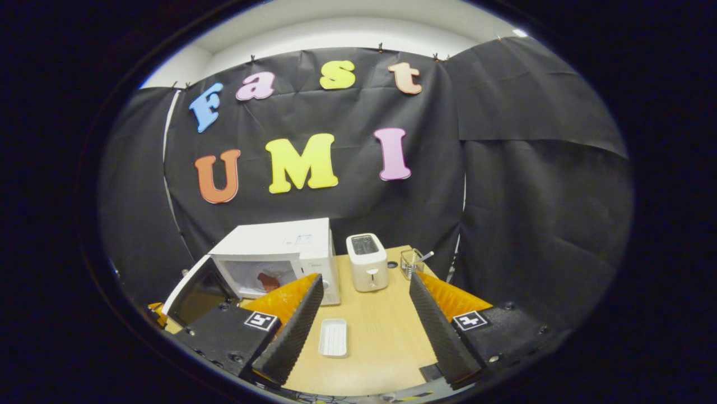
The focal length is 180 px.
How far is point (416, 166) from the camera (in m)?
0.925
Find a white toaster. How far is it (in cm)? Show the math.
Position in the image: (366, 262)
Edges: (350, 265), (387, 259)
Size in the image = √((387 − 350)² + (265 − 259)²) = 37 px
Real size ≈ 12.1 cm
Depth = focal length × real size / size in the image = 180 × 12.1 / 37 = 58.9 cm
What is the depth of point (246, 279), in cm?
55.2
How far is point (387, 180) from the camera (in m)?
0.918
